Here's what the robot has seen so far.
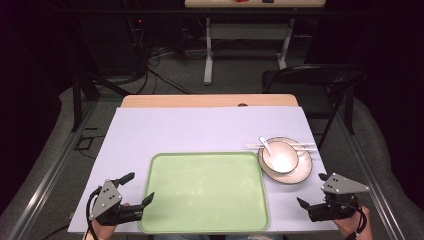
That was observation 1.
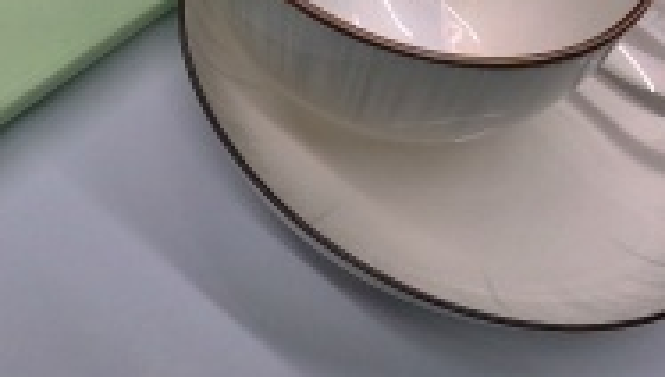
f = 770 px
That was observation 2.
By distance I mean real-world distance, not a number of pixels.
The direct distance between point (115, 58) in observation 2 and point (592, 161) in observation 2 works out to 149 mm.
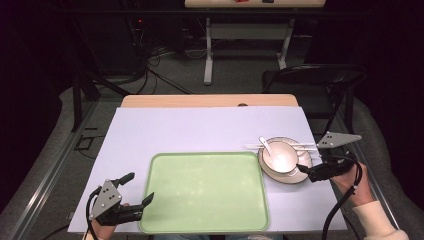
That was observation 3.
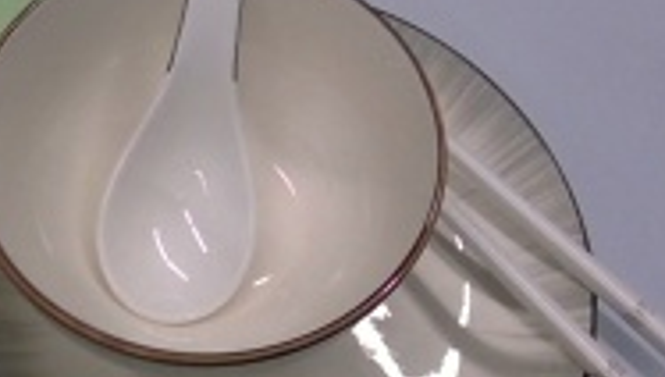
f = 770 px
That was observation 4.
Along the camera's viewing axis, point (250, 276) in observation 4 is 222 mm out.
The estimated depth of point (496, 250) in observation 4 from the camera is 245 mm.
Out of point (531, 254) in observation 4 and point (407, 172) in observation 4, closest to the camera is point (407, 172) in observation 4.
